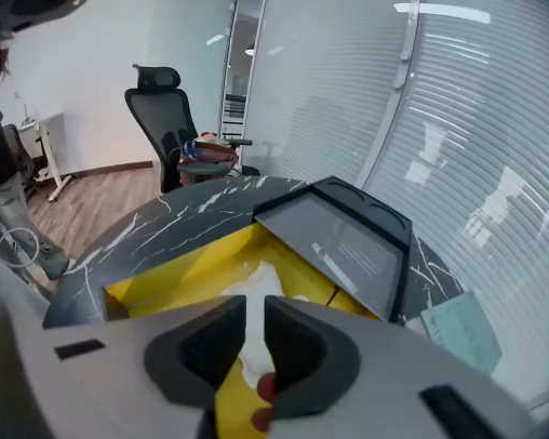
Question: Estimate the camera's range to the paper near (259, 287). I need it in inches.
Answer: About 7.6 inches.

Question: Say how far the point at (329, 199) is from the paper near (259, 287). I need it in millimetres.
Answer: About 198 millimetres.

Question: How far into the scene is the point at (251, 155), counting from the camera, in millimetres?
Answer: About 1235 millimetres.

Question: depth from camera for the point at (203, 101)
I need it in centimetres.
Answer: About 158.9 centimetres.

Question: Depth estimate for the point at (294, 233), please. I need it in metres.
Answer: About 0.217 metres.

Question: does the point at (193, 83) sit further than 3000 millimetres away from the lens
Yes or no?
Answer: No.

